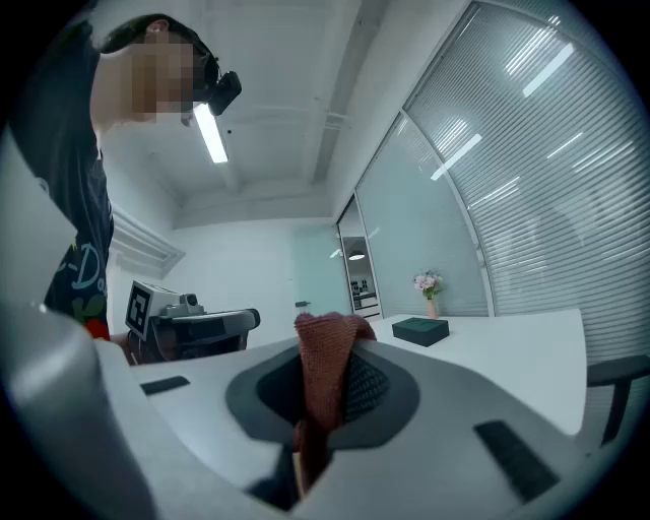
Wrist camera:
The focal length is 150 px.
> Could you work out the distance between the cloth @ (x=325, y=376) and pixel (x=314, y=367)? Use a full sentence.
The cloth @ (x=325, y=376) and pixel (x=314, y=367) are 0.9 cm apart.
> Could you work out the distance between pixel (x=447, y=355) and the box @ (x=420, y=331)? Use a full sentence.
Pixel (x=447, y=355) and the box @ (x=420, y=331) are 15.5 cm apart.
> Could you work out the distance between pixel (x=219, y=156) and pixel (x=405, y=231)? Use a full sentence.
Pixel (x=219, y=156) and pixel (x=405, y=231) are 222.9 cm apart.
